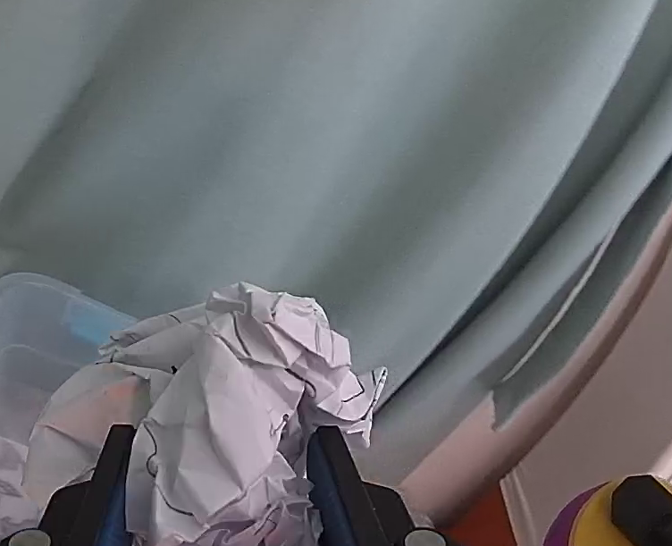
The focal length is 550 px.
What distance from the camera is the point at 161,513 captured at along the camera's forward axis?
0.09m

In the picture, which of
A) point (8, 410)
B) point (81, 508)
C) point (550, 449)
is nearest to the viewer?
point (81, 508)

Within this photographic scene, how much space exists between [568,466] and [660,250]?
26.3 centimetres

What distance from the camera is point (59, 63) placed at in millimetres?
326

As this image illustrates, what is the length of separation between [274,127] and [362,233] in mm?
131

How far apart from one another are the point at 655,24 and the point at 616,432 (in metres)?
0.40

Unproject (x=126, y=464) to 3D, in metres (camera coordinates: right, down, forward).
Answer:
(-0.039, 0.037, 0.095)

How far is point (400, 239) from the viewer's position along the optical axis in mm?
449

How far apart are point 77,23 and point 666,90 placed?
1.589 feet

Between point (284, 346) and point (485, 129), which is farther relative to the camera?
point (485, 129)

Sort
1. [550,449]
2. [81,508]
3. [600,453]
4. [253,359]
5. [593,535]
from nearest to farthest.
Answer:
[81,508] → [253,359] → [593,535] → [600,453] → [550,449]

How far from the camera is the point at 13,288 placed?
34.1cm

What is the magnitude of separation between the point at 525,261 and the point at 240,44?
1.025 ft

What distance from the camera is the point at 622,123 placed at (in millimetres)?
438

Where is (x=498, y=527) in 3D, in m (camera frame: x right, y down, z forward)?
(0.204, 0.292, 0.582)

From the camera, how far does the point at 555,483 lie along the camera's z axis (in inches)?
21.53

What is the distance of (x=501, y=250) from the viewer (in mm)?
454

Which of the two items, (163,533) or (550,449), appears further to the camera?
(550,449)

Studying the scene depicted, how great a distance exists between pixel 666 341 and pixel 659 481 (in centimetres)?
43.8

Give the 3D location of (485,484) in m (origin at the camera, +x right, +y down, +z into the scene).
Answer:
(0.201, 0.263, 0.650)

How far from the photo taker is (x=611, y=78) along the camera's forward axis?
392 millimetres

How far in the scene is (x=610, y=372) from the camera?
55.4 cm

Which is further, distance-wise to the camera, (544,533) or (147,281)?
(544,533)
